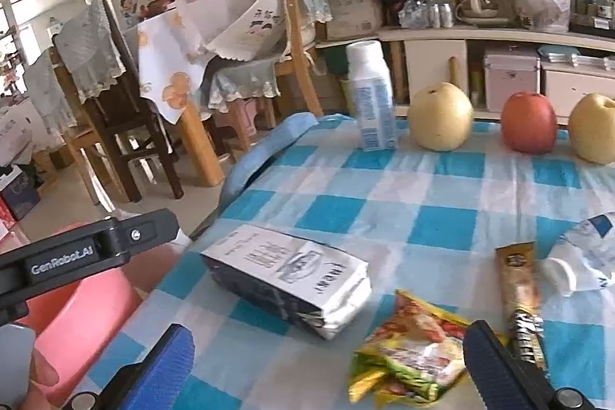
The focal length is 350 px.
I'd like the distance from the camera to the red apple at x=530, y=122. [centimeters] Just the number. 33.3
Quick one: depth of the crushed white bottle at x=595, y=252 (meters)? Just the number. 0.207
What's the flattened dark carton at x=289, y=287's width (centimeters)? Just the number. 6.1
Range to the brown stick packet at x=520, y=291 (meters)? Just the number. 0.213
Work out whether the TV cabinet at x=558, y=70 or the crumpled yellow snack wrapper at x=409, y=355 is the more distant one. TV cabinet
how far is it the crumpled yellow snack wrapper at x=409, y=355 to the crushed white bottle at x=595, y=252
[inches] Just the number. 6.4
